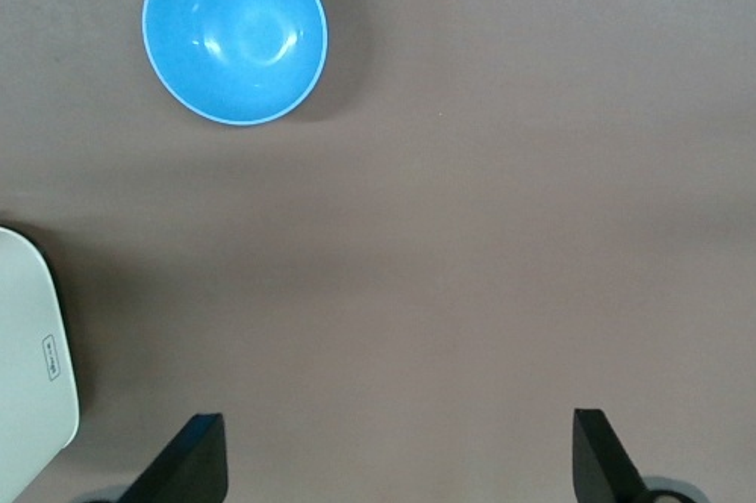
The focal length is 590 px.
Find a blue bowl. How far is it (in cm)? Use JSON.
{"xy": [234, 20], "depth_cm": 46.4}
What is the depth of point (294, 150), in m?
0.507
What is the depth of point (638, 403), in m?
0.588
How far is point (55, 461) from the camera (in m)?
0.583
